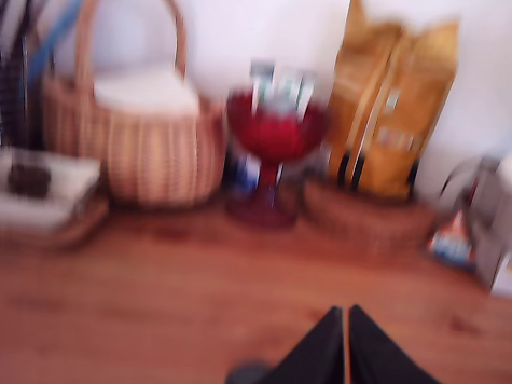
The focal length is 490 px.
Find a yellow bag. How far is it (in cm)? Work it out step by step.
Pixel: (393, 73)
Endpoints: (365, 192), (405, 28)
Span in pixels = √((405 - 365)² + (192 - 28)²) = 169 px
True span ≈ 20.8 cm
Distance = focal length · true span / span in pixels = 490 · 20.8 / 169 = 60.3 cm
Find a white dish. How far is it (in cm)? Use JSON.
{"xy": [73, 176], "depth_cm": 48.9}
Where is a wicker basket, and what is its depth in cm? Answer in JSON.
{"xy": [162, 161], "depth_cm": 52.8}
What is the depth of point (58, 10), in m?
0.620
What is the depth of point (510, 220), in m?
0.546
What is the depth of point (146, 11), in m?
0.635
